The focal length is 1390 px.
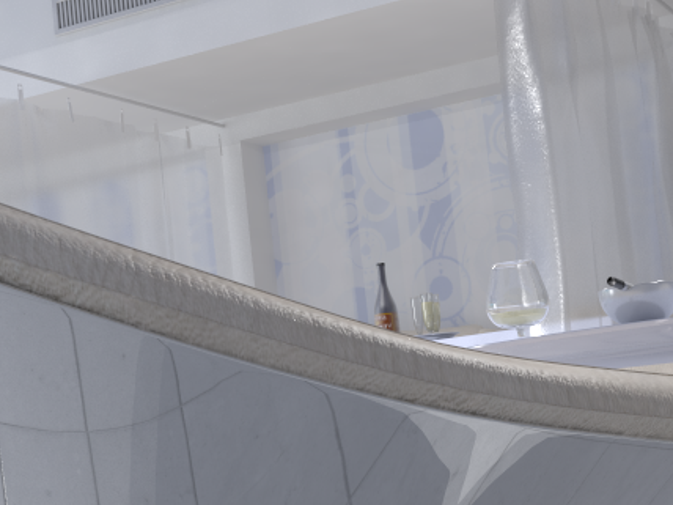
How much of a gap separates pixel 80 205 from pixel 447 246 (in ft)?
5.44

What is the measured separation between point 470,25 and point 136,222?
1620 mm

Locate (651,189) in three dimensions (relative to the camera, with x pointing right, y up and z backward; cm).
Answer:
(107, 21, -472)

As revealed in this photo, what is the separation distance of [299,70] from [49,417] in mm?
5188

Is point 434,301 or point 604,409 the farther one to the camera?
point 434,301

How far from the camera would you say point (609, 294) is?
135cm

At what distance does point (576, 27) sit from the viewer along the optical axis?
171 inches

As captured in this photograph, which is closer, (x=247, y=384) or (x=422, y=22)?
(x=247, y=384)

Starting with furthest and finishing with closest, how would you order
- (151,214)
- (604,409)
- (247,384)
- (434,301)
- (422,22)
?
(151,214), (422,22), (434,301), (604,409), (247,384)

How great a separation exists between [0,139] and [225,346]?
4729mm

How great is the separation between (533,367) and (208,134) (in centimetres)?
596

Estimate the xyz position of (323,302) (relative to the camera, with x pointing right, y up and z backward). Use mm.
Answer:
(-62, -237, -6538)

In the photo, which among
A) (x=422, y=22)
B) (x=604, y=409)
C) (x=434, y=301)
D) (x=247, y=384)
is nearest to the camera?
(x=247, y=384)

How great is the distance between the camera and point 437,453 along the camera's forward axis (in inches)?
30.0

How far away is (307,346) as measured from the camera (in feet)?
2.41

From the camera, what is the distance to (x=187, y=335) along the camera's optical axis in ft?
2.42

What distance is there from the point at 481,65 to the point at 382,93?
48cm

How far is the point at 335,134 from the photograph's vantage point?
657cm

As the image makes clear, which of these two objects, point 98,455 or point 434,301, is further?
point 434,301

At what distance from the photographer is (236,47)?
549 centimetres

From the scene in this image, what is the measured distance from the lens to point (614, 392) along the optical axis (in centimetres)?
80

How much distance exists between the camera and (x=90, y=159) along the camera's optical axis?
5714mm

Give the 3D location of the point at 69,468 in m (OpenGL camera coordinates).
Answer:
(-0.15, -0.12, -0.79)
